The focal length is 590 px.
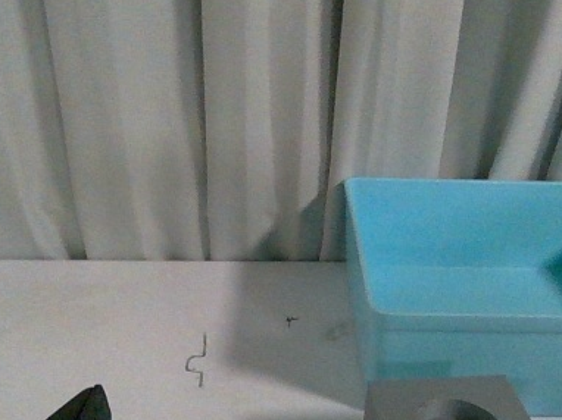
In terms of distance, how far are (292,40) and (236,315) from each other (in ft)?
0.84

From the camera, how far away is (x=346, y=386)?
468 millimetres

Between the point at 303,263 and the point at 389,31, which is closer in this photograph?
the point at 389,31

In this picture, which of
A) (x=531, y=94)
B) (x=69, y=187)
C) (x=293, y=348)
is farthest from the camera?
(x=69, y=187)

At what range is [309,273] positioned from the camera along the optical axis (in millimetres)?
621

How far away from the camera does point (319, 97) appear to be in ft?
1.82

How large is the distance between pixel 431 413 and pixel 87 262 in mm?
430

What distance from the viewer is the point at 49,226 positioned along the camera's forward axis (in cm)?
62.6

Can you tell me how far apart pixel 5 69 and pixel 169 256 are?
0.24 meters

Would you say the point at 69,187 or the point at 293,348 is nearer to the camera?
the point at 293,348

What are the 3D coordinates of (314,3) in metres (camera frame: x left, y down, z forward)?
(-0.028, -0.176, 0.521)

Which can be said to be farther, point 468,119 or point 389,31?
point 468,119

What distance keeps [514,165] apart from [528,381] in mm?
256

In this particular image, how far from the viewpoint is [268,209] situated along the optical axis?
610 mm

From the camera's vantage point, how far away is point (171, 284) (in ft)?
1.97

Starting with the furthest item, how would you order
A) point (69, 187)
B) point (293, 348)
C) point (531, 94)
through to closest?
point (69, 187), point (531, 94), point (293, 348)

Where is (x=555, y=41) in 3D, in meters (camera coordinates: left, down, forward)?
(-0.242, -0.148, 0.531)

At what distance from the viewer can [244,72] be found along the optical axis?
1.761ft

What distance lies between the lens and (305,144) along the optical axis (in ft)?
1.89

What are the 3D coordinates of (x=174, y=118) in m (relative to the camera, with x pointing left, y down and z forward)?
(0.101, -0.086, 0.568)

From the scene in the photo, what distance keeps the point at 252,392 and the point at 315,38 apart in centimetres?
31.0

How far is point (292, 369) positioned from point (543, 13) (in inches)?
14.72

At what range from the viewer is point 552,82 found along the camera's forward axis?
21.81 inches
